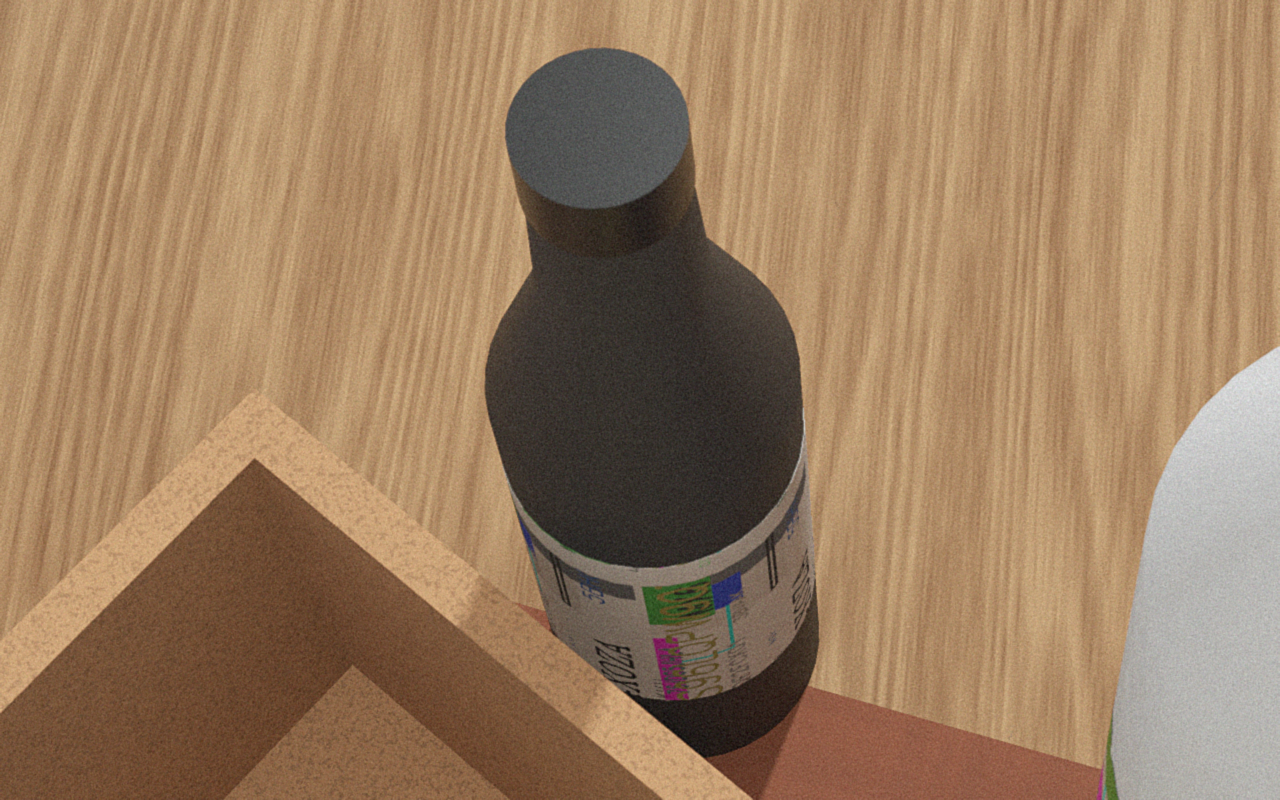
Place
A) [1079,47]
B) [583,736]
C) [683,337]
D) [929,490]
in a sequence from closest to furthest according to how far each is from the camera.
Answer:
[683,337]
[583,736]
[929,490]
[1079,47]

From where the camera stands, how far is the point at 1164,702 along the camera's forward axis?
1.484ft

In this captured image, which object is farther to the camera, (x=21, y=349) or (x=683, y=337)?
(x=21, y=349)

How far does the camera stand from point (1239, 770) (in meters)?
0.437

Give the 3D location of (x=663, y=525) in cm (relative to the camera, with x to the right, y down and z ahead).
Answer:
(0.4, 2.3, 56.7)

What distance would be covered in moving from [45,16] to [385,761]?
0.227 m

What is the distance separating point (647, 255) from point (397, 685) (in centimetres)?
20.1

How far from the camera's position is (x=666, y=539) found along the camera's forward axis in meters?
0.573

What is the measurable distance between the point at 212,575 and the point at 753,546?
110 millimetres

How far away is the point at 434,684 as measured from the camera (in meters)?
0.643

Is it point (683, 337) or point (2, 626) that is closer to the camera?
point (683, 337)

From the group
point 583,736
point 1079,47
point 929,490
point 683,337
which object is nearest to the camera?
point 683,337

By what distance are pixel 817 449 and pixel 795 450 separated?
13.5cm

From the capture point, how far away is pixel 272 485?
0.605 m

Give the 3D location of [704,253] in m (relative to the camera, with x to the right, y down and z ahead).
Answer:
(0.011, -0.025, 0.527)

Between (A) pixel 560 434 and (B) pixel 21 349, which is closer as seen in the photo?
(A) pixel 560 434

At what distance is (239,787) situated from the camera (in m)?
0.692

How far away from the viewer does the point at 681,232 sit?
0.510m

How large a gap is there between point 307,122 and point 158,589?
20.1 centimetres

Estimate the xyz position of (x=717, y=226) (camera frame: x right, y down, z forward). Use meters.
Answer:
(0.019, -0.042, 0.747)

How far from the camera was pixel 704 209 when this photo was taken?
2.459ft

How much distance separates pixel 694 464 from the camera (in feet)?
1.826

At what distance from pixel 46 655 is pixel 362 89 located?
232mm
